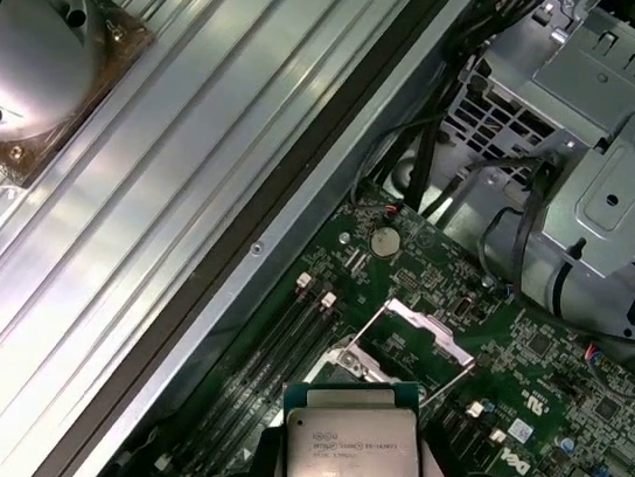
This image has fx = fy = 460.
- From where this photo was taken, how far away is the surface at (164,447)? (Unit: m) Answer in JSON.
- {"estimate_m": 0.30}
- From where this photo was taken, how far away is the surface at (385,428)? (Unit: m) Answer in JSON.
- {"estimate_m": 0.15}
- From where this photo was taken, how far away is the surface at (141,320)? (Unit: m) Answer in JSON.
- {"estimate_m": 0.35}
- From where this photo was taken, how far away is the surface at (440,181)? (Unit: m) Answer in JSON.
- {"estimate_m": 0.34}
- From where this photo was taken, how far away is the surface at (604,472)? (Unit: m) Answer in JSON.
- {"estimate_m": 0.29}
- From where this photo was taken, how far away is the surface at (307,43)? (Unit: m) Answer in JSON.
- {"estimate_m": 0.37}
